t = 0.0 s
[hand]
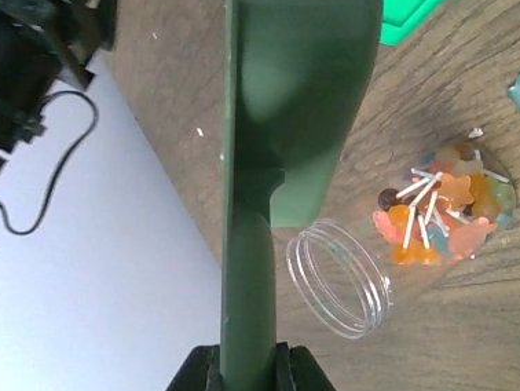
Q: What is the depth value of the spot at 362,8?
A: 8.0 cm
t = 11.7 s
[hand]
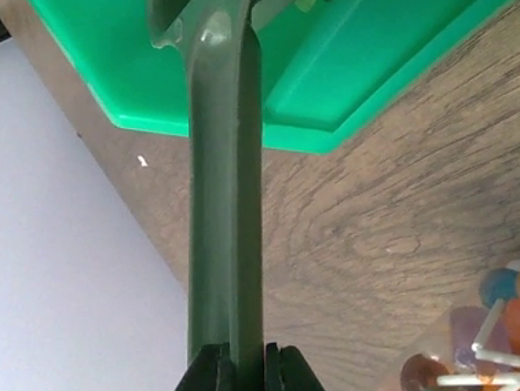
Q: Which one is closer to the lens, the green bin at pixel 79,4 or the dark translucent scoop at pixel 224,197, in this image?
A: the dark translucent scoop
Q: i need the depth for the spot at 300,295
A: 33.9 cm
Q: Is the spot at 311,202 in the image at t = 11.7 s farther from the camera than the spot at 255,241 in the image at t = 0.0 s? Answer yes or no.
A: yes
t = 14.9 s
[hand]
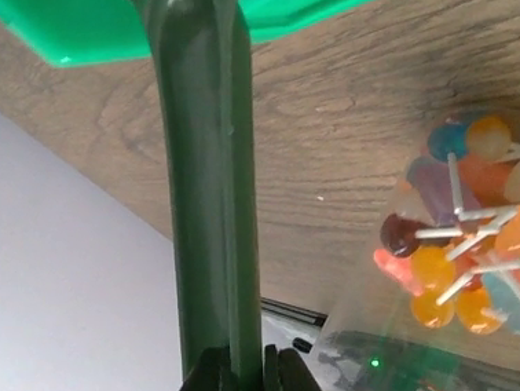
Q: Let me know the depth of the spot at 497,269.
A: 16.8 cm
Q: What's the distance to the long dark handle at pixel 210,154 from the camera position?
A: 8.6 cm
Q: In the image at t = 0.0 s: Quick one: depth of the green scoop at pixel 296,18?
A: 7.9 cm
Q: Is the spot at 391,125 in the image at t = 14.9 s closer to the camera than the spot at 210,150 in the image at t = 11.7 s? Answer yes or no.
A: no
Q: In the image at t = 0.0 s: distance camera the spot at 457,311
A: 39.8 cm
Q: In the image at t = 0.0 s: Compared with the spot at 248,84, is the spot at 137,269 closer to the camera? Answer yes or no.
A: no
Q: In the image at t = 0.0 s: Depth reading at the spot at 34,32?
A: 23.8 cm
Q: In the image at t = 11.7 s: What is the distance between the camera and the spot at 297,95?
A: 12.8 cm
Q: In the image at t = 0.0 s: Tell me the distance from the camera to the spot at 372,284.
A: 26.1 cm
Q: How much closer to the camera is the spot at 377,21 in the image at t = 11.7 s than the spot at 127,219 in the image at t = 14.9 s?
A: 60.1 cm
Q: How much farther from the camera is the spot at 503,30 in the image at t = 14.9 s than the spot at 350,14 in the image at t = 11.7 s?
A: 5.3 cm
